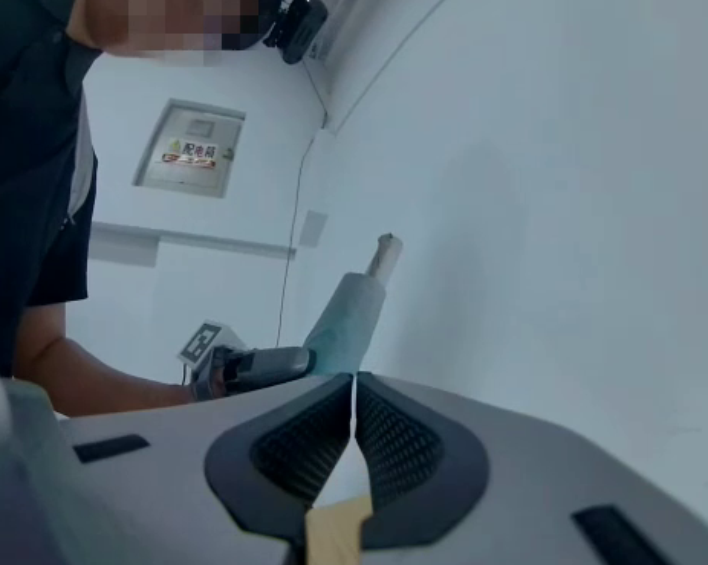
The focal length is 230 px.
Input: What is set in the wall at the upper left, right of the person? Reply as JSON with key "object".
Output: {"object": "electrical box door"}
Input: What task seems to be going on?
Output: Handling objects with hand-held grippers
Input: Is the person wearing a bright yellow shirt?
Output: No, it's dark.
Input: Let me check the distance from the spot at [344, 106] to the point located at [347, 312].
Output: Approx. 118.1cm.
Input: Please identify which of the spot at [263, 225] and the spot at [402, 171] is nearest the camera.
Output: The spot at [402, 171].
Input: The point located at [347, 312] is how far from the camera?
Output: Approx. 23.6cm.
